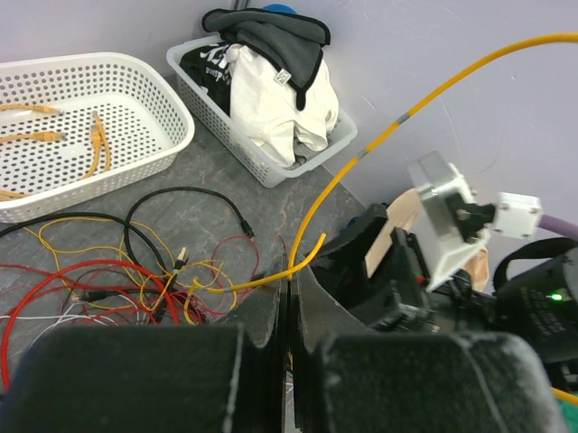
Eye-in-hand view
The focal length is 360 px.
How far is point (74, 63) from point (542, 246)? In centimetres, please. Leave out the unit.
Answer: 69.9
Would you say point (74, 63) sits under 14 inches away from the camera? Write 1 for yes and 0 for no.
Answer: 0
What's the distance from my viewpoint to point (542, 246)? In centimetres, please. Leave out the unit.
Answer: 22.0
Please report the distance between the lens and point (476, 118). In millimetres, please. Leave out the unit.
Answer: 611
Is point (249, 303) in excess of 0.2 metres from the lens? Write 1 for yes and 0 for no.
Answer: 0
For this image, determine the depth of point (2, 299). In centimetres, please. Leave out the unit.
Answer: 45.0
